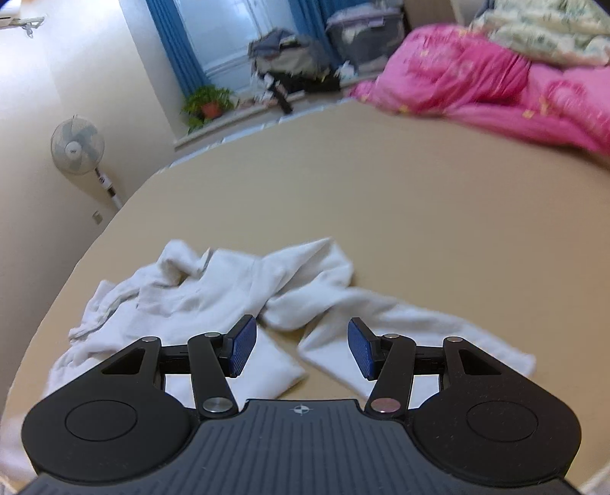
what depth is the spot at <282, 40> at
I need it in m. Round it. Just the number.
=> 1.71
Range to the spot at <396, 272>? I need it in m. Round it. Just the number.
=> 0.36
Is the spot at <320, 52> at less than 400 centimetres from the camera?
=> Yes
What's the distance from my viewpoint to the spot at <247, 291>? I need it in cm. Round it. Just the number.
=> 36
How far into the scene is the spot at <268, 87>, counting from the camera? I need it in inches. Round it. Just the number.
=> 69
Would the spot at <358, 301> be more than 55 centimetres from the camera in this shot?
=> No
